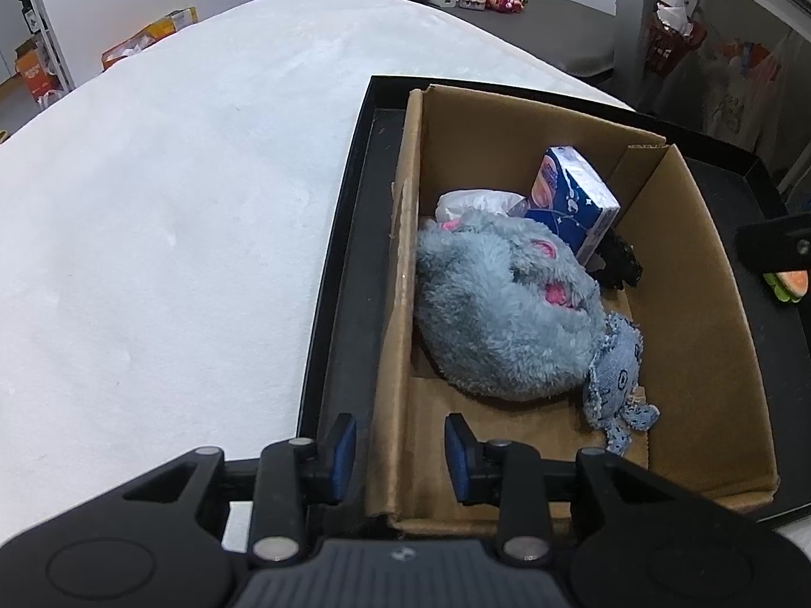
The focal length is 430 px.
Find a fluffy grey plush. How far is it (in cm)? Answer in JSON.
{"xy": [510, 315], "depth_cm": 17.1}
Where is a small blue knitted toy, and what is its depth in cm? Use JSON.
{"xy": [615, 367], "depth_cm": 18.6}
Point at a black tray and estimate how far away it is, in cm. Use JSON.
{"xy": [341, 356], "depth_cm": 23.3}
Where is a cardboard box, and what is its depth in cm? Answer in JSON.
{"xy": [711, 442], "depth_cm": 15.5}
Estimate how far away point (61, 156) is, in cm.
33.3
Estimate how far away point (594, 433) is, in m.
0.207
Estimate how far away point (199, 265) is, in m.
0.264
